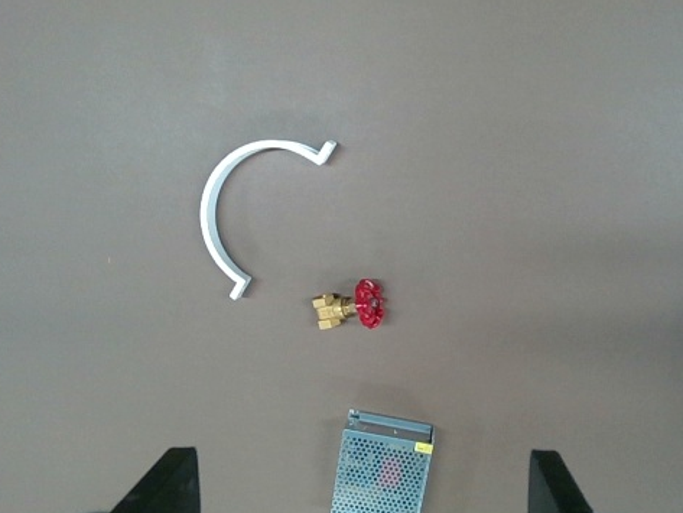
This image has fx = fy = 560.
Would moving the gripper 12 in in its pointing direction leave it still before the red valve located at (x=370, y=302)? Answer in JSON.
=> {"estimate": true}
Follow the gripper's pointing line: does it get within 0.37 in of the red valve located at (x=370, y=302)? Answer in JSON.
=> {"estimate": false}
